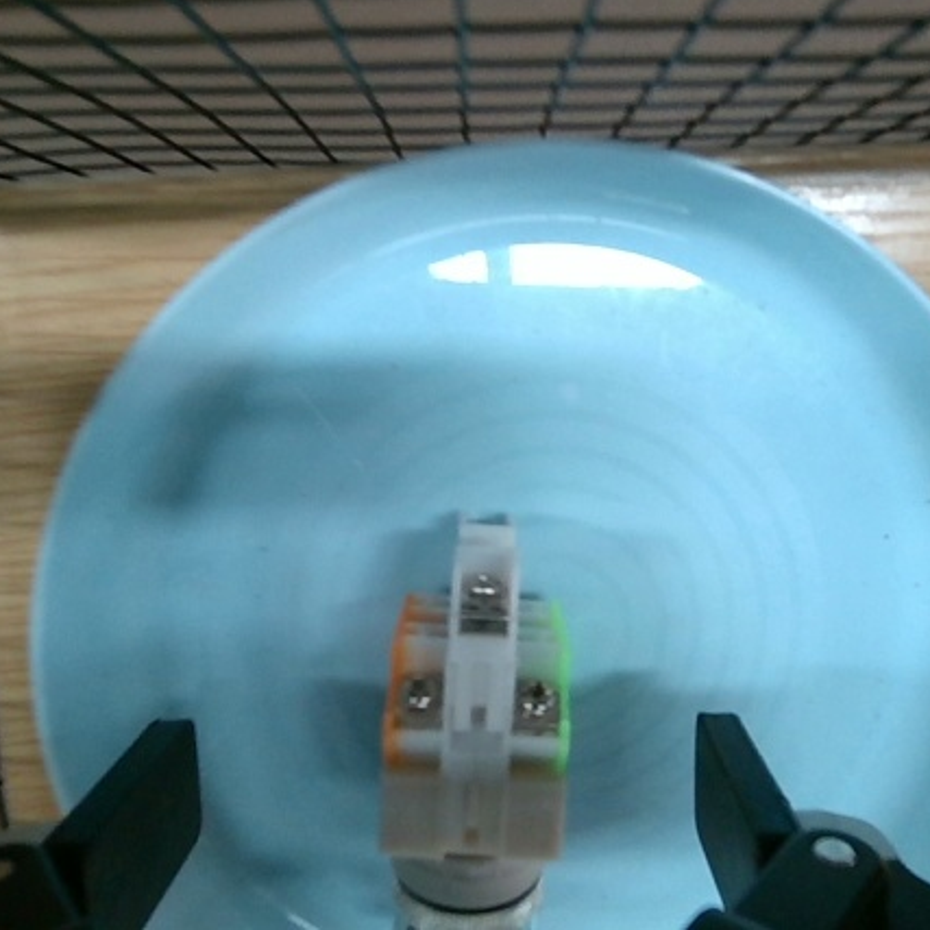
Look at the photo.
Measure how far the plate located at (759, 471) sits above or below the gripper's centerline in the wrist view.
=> 51 mm up
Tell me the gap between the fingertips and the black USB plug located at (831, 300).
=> I can't find the black USB plug in this picture.
